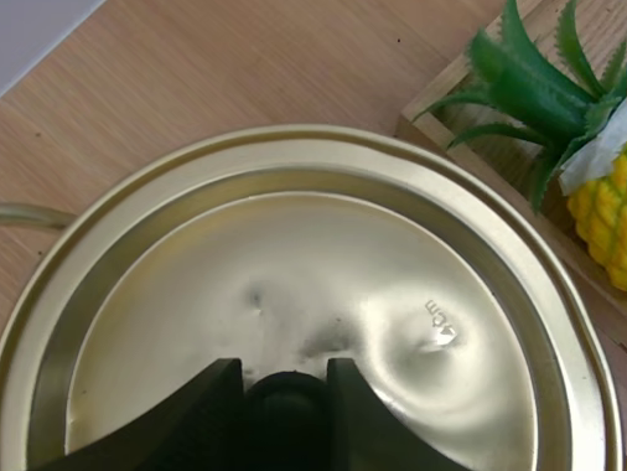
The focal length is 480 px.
[request] How far does the camera sit from the black knob at pixel column 284, row 440 in m?
[reply] Roughly 0.113 meters
[request] How distant is the surface at column 47, row 365 from the black knob at pixel column 284, row 440 in m?
[reply] Roughly 0.073 meters
[request] Please give distance of the surface at column 393, row 196 from the surface at column 107, row 269. (in m)
[reply] Roughly 0.086 meters
[request] how far away is the surface at column 407, row 368 from the surface at column 418, row 128
(in m)
[reply] Roughly 0.099 meters
[request] The surface at column 107, row 269 — depth in m?
[reply] Roughly 0.142 meters
[request] Guess how far the surface at column 393, row 196 is from the lens. (in m)
[reply] Roughly 0.139 meters
[request] Distance of the surface at column 418, row 128 from the lens in m?
[reply] Roughly 0.189 meters
[request] Say whether the surface at column 47, row 365 is located less than 0.3 meters from the camera that shot this. Return a boolean.
[reply] True
